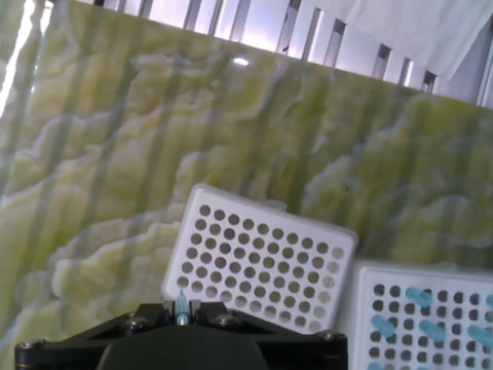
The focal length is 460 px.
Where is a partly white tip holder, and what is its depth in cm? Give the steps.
Pixel: (261, 258)
Edges: (177, 239), (343, 286)
Size in pixels = √((343 − 177)² + (286 − 239)²) = 173 px
Actual size ≈ 11.6 cm
Distance = focal length × actual size ÷ size in pixels = 460 × 11.6 ÷ 173 = 30.8 cm
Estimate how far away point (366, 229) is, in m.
0.37
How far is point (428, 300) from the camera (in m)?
0.31
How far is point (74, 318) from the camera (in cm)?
38.0
